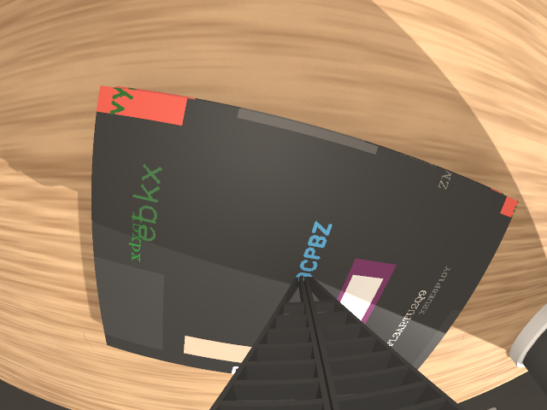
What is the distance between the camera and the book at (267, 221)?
Approximately 10.9 cm
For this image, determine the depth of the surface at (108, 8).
Approximately 8.5 cm
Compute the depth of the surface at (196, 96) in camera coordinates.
Approximately 10.3 cm
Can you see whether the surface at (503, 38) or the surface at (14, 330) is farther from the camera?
The surface at (14, 330)
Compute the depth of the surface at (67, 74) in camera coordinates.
Approximately 9.3 cm
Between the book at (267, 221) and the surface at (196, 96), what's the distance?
Approximately 5.7 cm
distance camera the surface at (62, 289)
Approximately 13.4 cm
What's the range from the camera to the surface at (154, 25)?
Approximately 9.0 cm
